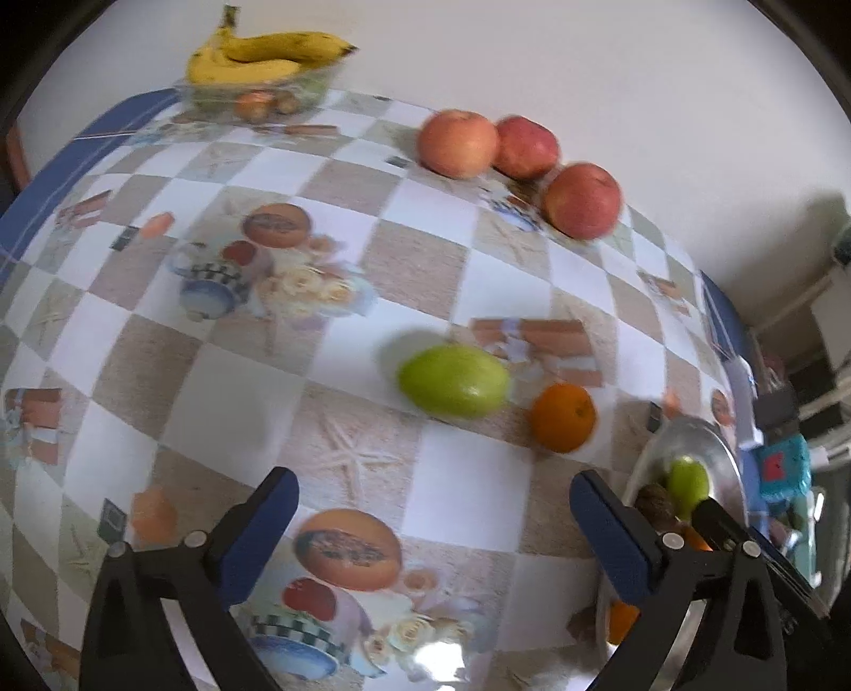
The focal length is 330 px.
What's the actual width across the green fruit seen at x=447, y=380?
1.3 in.
Along its longest axis, how long is the green fruit seen at x=447, y=380?
2.1 in.
Can you tell how far the steel bowl seen at x=692, y=437 is from the camera?
7.8 in.
Estimate the camera's range to the orange seen at x=562, y=416.
6.3 in.
From the green fruit seen at x=447, y=380, how far is the steel bowl seen at x=692, y=437?
8.5 in.
how far away is the green fruit seen at x=447, y=380 from the camera in this shot
5.7 in.
